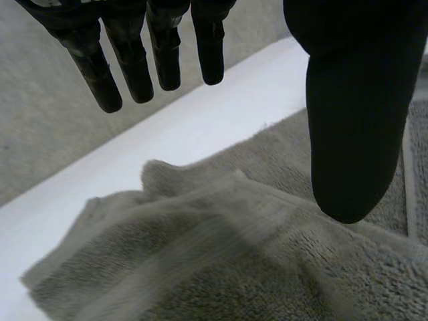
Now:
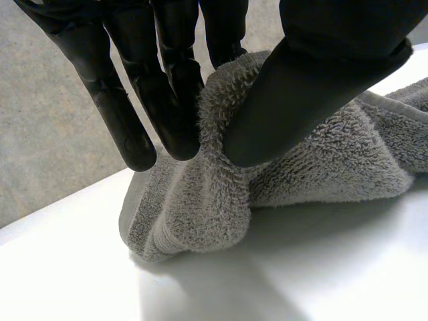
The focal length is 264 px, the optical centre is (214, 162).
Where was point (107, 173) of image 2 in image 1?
[7, 198]
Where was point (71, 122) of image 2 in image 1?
out of view
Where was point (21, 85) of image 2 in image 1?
out of view
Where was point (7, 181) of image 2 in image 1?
out of view
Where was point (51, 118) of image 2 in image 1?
out of view
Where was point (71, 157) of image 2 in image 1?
out of view
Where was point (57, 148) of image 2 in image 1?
out of view
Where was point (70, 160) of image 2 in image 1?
out of view
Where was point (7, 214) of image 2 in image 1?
out of view
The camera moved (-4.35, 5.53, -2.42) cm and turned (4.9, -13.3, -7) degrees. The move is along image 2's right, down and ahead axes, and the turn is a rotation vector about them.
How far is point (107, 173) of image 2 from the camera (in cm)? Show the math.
In image 1: (7, 198)
Lens distortion: small
Without the rotation = (7, 198) rotated by (-4.9, 13.3, 7) degrees = (87, 196)
Shift in y = 196 − 173 = 23 px
Pixels from centre = 196 − 162 = 34 px
Depth = (focal length × move down − pixels from centre × move ahead) / shift = (264 × 5.53 − 34 × (-2.42)) / 23 = (1459.92 − (-82.28)) / 23 = 1542.2 / 23 = 67.1 cm
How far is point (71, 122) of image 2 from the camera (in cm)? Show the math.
In image 1: out of view, so can't triangulate
Depth by eye ≈ 62.2 cm
